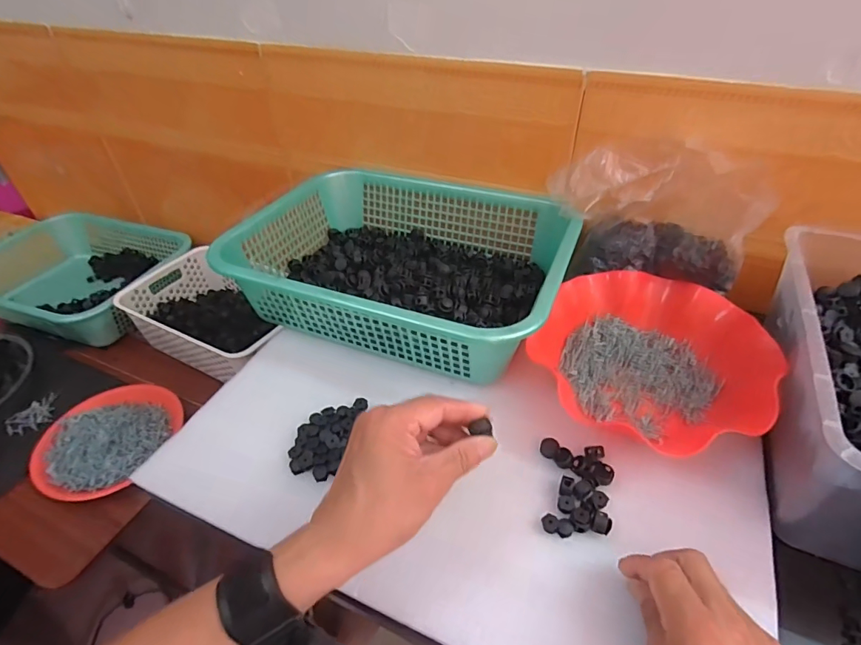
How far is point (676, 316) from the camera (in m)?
0.451
